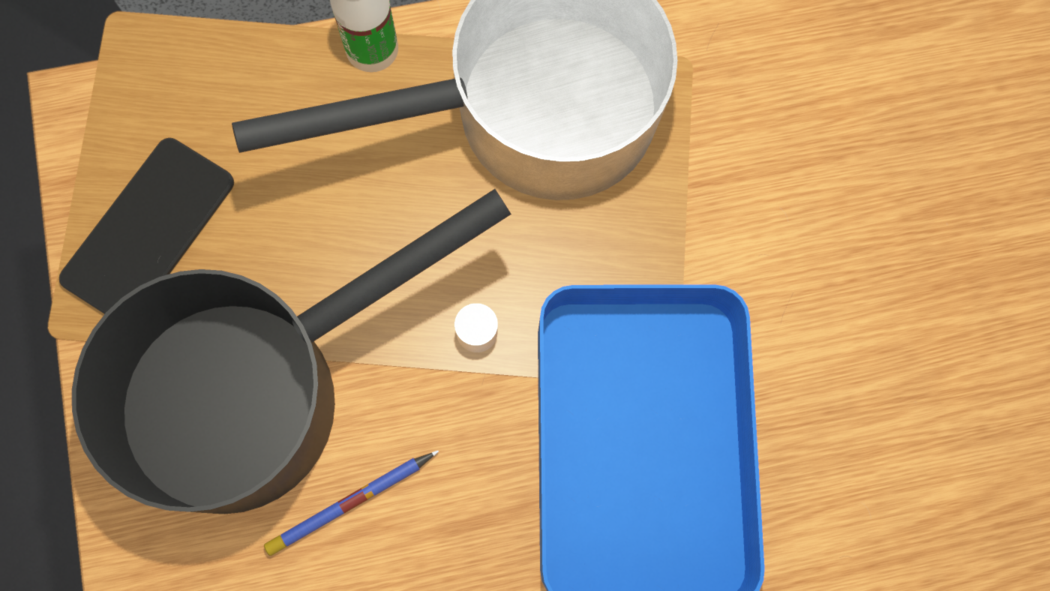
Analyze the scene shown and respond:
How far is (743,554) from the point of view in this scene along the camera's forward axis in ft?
2.693

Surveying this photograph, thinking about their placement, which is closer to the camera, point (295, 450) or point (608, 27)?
point (295, 450)

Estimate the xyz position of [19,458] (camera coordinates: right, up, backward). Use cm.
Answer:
(-71.3, -23.0, -152.5)

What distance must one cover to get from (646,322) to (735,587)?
8.39 inches

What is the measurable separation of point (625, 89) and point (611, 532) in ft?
1.196

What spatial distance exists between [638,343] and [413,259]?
0.205 m

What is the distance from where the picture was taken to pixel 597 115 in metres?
0.904

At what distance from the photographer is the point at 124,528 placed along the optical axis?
82.2cm

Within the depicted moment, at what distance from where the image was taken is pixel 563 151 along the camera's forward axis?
896 millimetres

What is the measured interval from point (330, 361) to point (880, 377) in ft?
1.431

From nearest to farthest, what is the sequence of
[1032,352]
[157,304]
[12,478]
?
[157,304] < [1032,352] < [12,478]

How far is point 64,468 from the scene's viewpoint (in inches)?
59.97

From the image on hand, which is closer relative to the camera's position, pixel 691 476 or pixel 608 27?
pixel 691 476

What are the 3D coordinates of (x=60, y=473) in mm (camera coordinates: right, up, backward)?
(-653, -250, -1521)

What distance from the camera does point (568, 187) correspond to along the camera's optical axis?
859mm

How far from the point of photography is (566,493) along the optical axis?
2.722 ft

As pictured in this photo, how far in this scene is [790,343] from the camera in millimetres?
866
